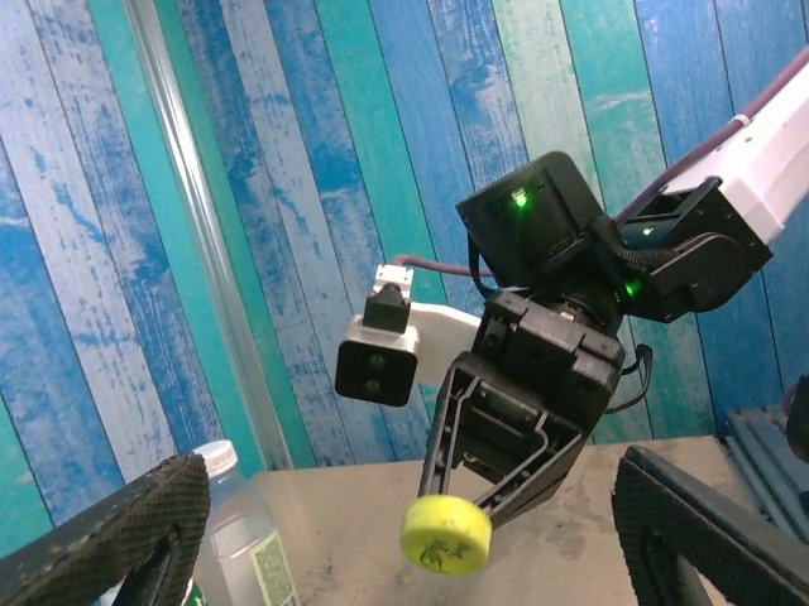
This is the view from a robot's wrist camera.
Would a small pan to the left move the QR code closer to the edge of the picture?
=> no
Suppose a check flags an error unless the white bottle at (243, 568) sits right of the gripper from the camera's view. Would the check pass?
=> no
